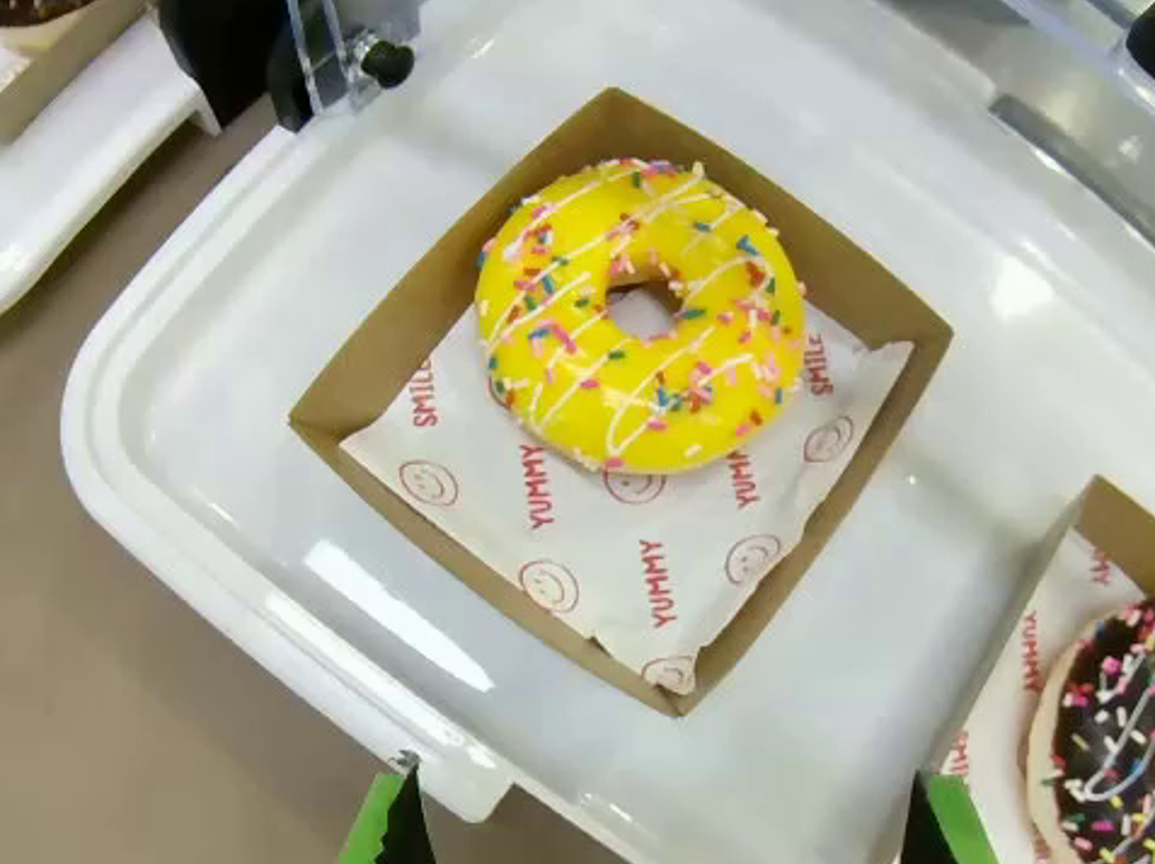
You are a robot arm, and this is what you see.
The width across the yellow donut at (664, 402) works out to 0.09 metres.
The cardboard box at (616, 124) measures 0.14 metres across.
The camera is separated from the yellow donut at (664, 402) by 0.23 metres.
